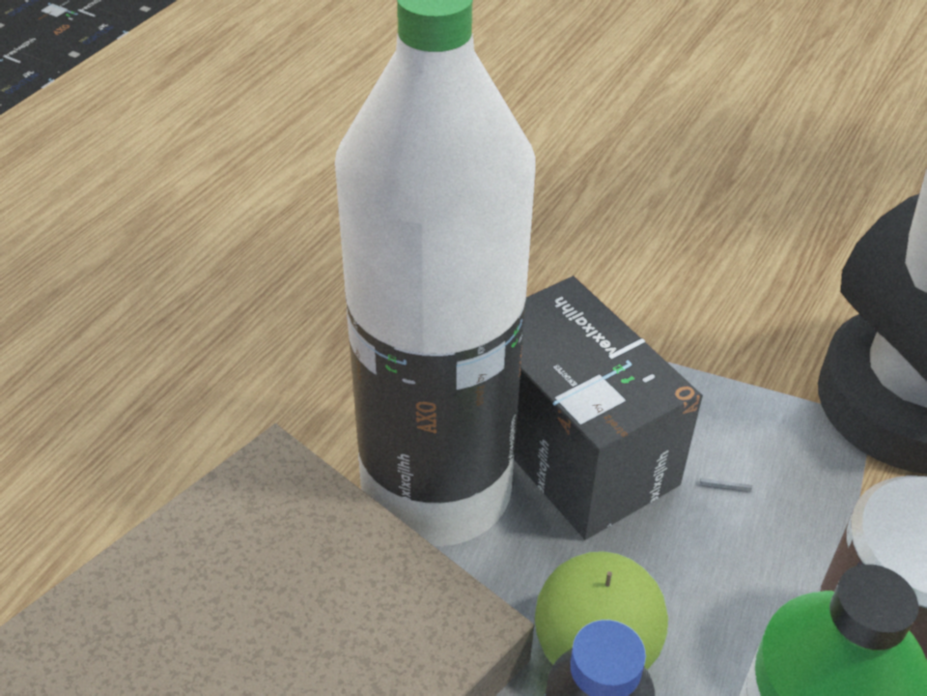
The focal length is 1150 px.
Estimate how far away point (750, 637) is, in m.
0.606
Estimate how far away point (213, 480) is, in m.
0.627
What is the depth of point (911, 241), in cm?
62.5
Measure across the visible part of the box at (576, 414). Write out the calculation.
Physical size ≈ 10.5 cm
Edge pixels: (519, 465), (651, 348)
Size in the image = √((651 - 519)² + (465 - 348)²) = 176 px
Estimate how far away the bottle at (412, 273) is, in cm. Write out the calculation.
Physical size ≈ 8.4 cm
Edge pixels: (344, 273), (526, 273)
Size in the image = 526 - 344 = 182 px
Distance from the camera = focal length · physical size / size in the image = 1150 · 8.4 / 182 = 53.1 cm
